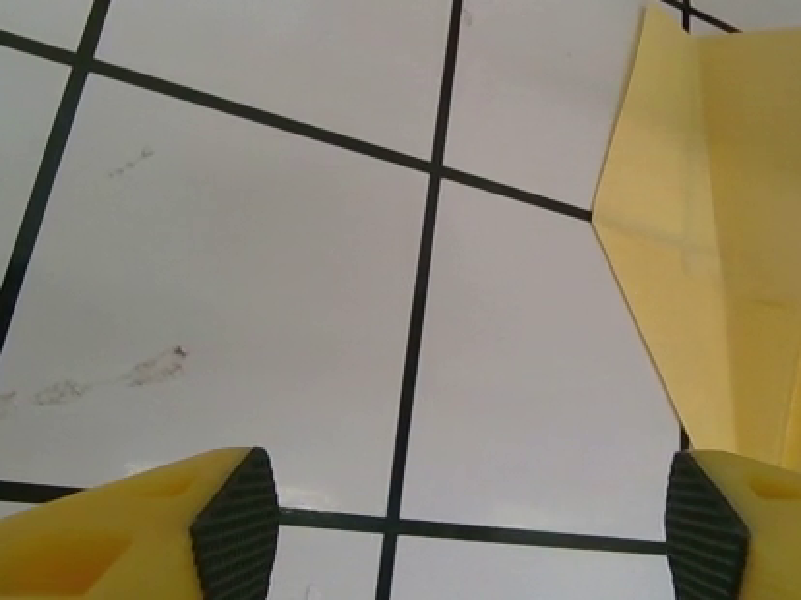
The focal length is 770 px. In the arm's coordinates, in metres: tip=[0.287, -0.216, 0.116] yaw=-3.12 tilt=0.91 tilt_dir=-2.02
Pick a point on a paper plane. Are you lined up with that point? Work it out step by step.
Paper plane: at (755, 250)
Spot straight below the gripper: (242, 471)
Error right in the image ≈ 0.180 m
Error up in the image ≈ 0.076 m
Image right, in the arm's axes = (cos(yaw), sin(yaw)) = (cos(-3.12), sin(-3.12)) = (-1.000, -0.022)
Image up, in the arm's axes = (-sin(yaw), cos(yaw)) = (0.022, -1.000)
Move = error right * image right + error up * image up = 0.180 * (-1.000, -0.022) + 0.076 * (0.022, -1.000) = (-0.178, -0.080) m
Target = tip + move = (0.287, -0.216) + (-0.178, -0.080) = (0.109, -0.296) m
Distance to move = sqrt((-0.178)^2 + (-0.080)^2) = 0.195 m
Lined up (within 0.02 m)? 0.195 >= 0.02, so no
